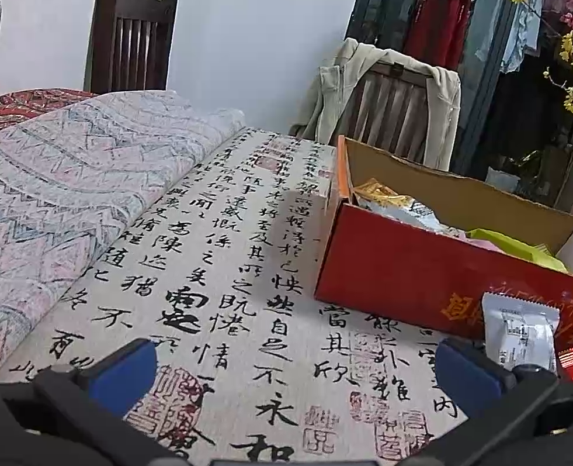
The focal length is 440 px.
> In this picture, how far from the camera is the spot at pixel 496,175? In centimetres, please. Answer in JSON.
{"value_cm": 350.4}
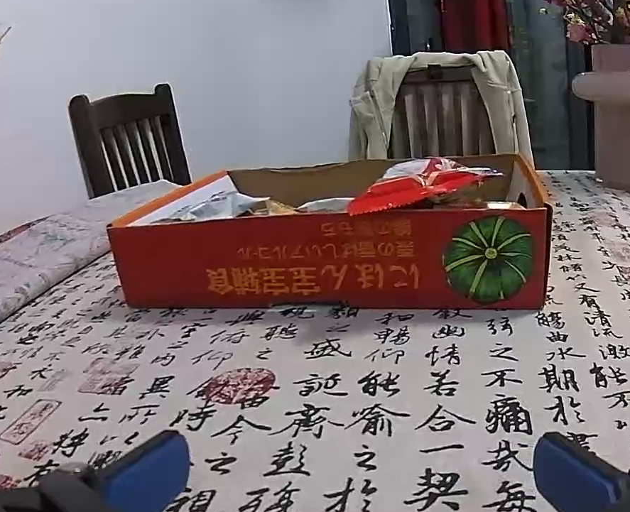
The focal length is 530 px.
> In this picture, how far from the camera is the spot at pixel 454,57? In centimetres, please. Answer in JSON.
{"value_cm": 143.7}
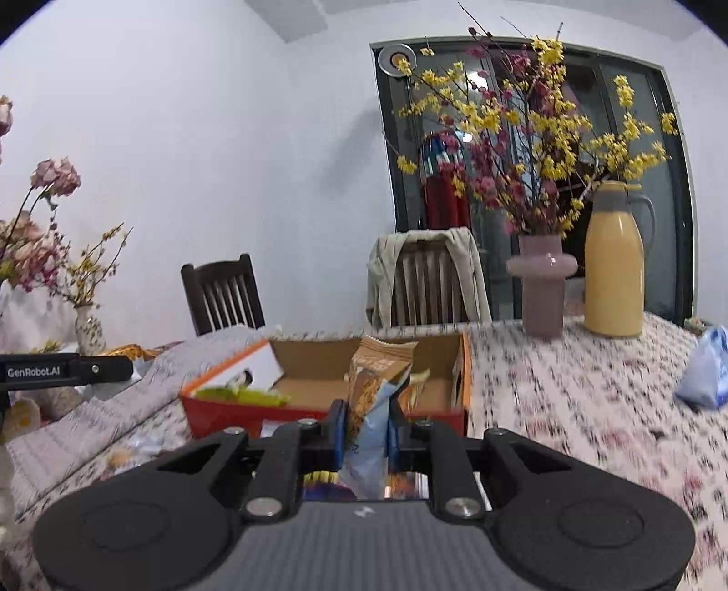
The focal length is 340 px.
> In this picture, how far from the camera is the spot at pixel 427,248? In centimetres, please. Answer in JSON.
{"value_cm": 148.7}
